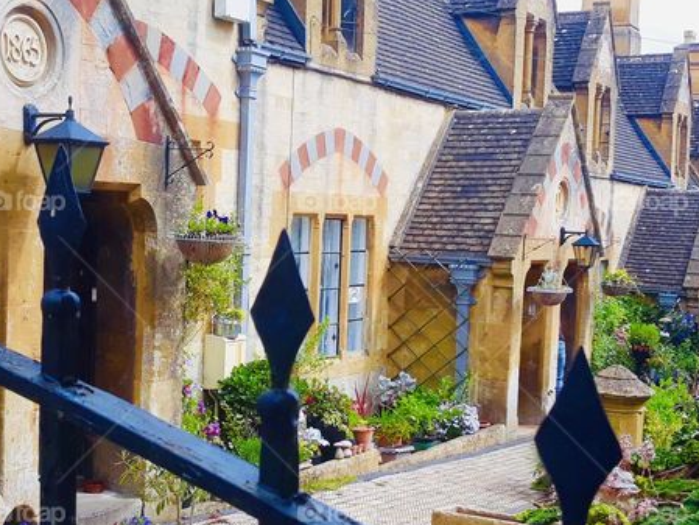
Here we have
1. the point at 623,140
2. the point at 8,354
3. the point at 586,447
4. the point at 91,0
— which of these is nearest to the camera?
the point at 586,447

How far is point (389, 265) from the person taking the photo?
18433 mm

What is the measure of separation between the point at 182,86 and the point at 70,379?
38.1ft

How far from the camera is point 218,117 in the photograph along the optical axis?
1377cm

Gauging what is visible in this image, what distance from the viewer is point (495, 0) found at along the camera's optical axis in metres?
22.6

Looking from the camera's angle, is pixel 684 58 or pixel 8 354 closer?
pixel 8 354

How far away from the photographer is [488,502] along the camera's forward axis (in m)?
12.7

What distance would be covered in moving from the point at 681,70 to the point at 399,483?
2270 centimetres

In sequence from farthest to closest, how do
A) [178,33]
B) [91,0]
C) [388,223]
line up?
[388,223]
[178,33]
[91,0]

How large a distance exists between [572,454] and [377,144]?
1650 cm

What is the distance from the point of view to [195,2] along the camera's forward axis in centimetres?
1325

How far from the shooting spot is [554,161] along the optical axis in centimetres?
1906

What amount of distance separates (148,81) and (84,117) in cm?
89

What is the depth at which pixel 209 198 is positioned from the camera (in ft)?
44.4

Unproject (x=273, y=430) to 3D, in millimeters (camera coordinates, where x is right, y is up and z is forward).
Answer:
(-100, -221, 1537)

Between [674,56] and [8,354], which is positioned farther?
[674,56]

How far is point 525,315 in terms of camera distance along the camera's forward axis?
19.8m

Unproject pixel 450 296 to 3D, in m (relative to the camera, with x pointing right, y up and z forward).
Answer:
(1.56, -0.54, 18.33)

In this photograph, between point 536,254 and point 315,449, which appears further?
point 536,254

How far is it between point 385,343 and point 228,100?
5835 mm

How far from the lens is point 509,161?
62.2 feet

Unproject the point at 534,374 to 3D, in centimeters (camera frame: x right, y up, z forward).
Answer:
(314, -191, 2005)

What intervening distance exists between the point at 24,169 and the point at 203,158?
3.88 m
